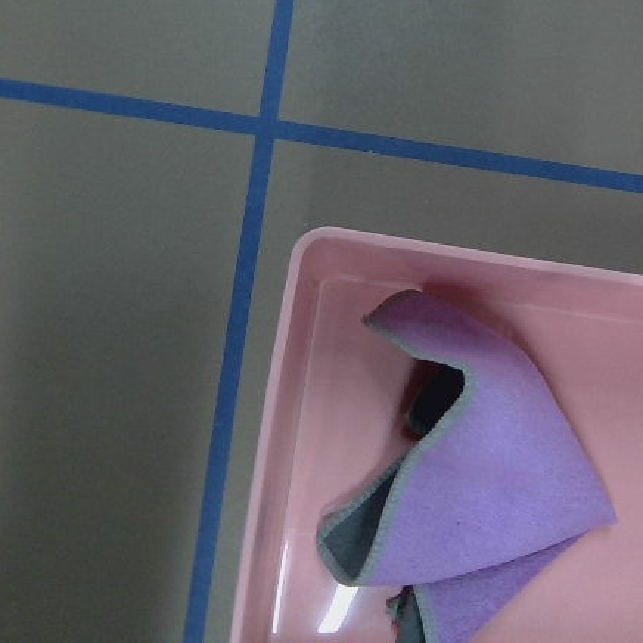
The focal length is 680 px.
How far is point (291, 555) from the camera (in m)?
0.35
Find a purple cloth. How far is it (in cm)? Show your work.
Pixel: (496, 491)
Edge pixels: (322, 555), (542, 377)
Apparent span = sqrt((542 - 322)^2 + (555 - 377)^2) = 283 px
True span: about 14.1 cm
Depth = focal length * true span / apparent span = 680 * 14.1 / 283 = 33.9 cm
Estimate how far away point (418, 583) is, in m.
0.32
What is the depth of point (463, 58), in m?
0.38
